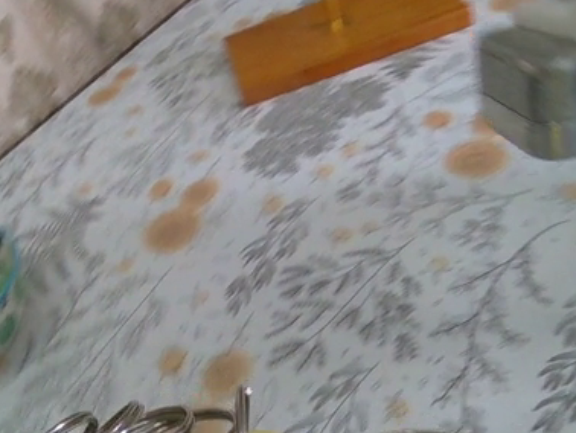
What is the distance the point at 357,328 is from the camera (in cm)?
33.6

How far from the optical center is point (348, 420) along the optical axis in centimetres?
29.7

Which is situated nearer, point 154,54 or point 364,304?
point 364,304

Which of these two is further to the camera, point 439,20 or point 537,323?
point 439,20

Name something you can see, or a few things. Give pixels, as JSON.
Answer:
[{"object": "keyring", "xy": [241, 421]}]

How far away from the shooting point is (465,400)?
29.1 cm

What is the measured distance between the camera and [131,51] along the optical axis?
701 millimetres

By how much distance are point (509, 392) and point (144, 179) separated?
0.331m

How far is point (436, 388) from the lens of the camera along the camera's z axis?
0.299 meters

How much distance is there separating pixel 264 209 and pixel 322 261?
7.2 cm

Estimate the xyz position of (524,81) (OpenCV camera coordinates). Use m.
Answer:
(0.052, -0.030, 0.138)

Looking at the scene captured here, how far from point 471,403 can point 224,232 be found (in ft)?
0.673

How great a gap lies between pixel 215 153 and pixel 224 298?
164 mm

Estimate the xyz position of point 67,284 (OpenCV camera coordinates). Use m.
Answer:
(-0.164, 0.050, 0.425)

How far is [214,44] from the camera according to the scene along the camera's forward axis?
654mm

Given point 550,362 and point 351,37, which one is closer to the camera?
point 550,362

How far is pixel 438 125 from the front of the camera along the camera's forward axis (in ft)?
1.477

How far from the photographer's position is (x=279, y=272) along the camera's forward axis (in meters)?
0.383
